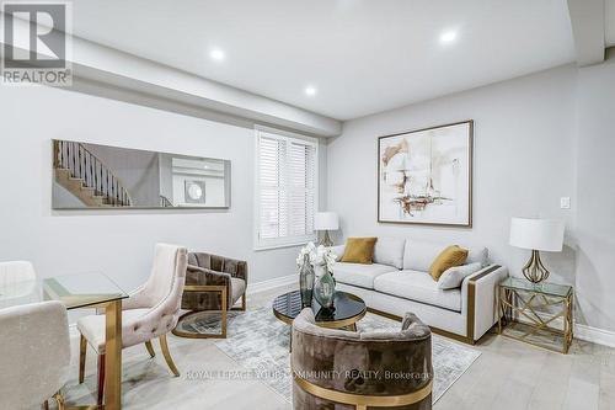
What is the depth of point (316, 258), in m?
2.628
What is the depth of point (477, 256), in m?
3.498
